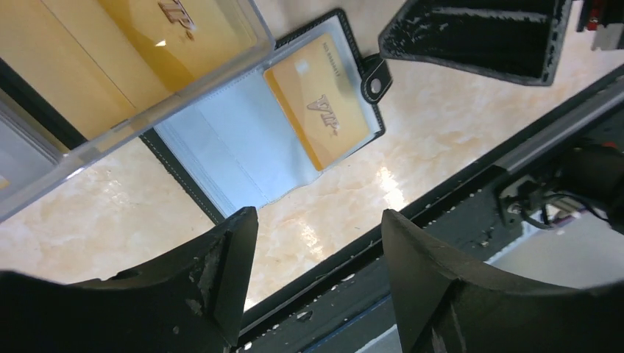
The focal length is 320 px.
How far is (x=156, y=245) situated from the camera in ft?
0.81

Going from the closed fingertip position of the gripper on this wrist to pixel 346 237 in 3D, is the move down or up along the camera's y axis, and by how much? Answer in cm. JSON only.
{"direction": "down", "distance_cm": 3.9}

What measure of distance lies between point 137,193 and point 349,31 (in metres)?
0.19

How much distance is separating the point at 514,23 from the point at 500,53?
0.039 ft

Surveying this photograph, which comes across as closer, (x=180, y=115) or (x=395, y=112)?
(x=180, y=115)

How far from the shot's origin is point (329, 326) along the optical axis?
35.7cm

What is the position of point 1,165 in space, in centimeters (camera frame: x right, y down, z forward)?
(-16.4, -0.6, 16.3)

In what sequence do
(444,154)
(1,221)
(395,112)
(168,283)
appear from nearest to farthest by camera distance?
(168,283)
(1,221)
(395,112)
(444,154)

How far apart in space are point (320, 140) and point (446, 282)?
0.575 feet

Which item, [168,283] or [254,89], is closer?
[168,283]

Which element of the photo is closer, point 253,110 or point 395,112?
point 253,110

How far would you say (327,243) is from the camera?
304 mm

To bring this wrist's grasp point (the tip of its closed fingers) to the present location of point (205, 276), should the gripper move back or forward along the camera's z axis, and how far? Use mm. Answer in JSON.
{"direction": "back", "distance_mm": 66}

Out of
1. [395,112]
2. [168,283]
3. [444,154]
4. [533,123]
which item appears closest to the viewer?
[168,283]

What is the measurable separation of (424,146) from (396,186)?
0.04m

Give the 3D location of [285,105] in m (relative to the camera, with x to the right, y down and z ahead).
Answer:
(-0.021, -0.049, 0.217)

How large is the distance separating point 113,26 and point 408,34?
0.15 m

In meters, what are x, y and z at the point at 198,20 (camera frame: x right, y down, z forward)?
(-0.062, -0.081, 0.164)

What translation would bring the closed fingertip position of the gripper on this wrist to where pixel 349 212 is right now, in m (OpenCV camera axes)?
(0.030, 0.015, 0.148)

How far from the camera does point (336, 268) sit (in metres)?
0.33

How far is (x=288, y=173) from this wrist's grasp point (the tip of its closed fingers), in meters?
0.10

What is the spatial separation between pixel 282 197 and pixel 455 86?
0.582 feet

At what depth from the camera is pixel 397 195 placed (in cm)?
30.8

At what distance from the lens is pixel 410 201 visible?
317 millimetres

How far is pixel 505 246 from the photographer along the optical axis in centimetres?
39.6

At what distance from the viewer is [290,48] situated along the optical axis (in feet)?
0.68

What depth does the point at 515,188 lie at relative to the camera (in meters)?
0.35
